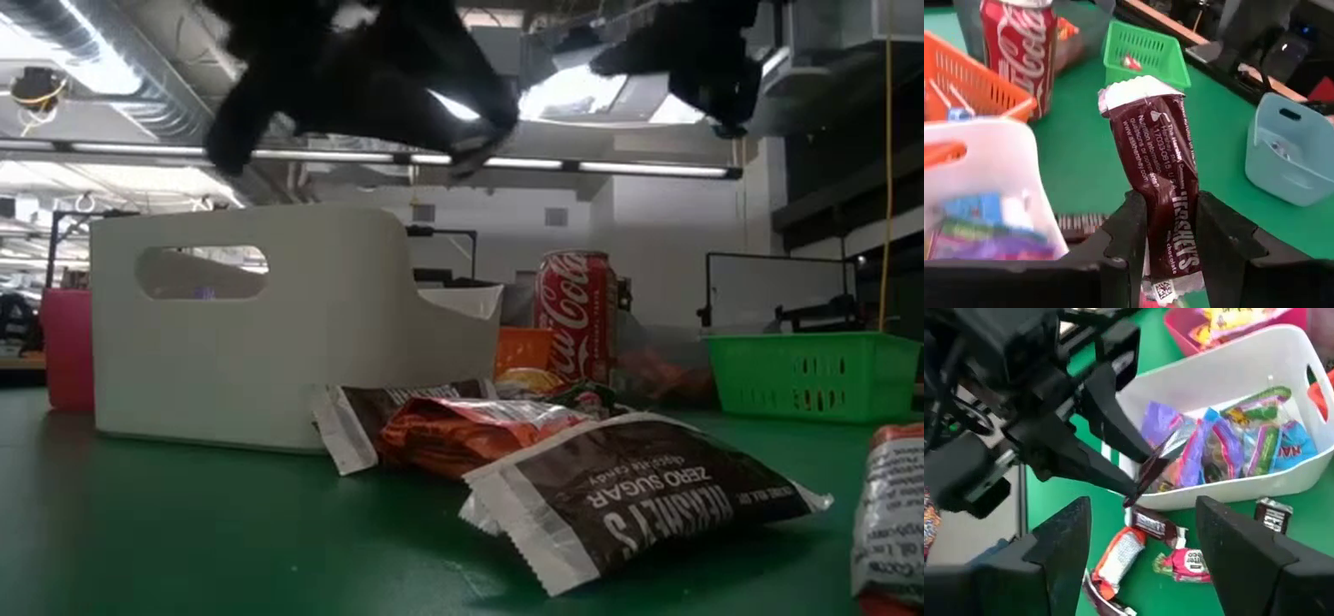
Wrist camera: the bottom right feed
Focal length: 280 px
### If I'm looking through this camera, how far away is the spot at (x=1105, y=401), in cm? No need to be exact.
Its depth is about 19 centimeters.

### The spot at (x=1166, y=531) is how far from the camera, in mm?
Somewhere near 282 millimeters.

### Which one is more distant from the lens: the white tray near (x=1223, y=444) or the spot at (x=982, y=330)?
The white tray near (x=1223, y=444) is the farther one.

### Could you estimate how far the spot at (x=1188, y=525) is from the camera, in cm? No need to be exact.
Approximately 29 centimeters.

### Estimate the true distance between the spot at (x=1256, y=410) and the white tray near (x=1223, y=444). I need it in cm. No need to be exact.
It comes to 5 centimeters.

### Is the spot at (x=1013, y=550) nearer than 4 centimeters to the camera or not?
No.

